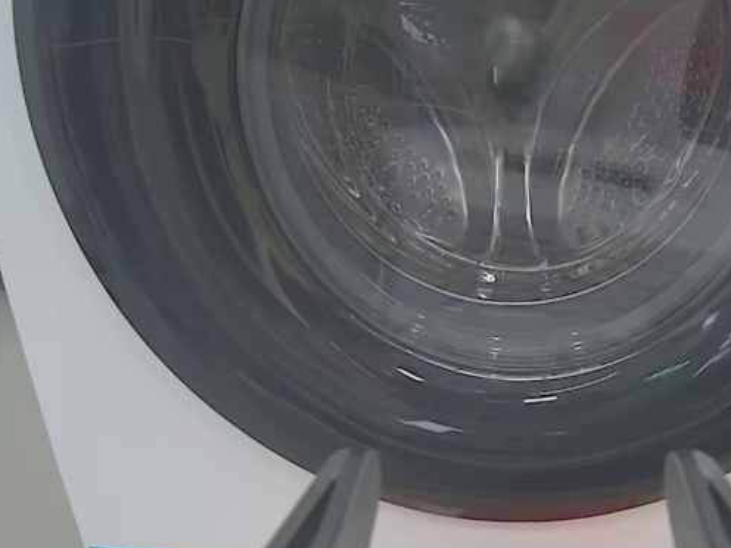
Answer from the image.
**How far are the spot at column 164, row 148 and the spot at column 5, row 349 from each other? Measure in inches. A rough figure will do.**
About 26 in.

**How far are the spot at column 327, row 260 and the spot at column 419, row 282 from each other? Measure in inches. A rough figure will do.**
About 2 in.

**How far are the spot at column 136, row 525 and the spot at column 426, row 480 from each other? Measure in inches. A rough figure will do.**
About 8 in.

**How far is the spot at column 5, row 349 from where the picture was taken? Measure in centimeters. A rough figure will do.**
About 96 cm.

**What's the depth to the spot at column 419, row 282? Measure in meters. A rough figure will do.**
About 0.43 m.

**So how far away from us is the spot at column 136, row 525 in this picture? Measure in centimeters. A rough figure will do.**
About 51 cm.

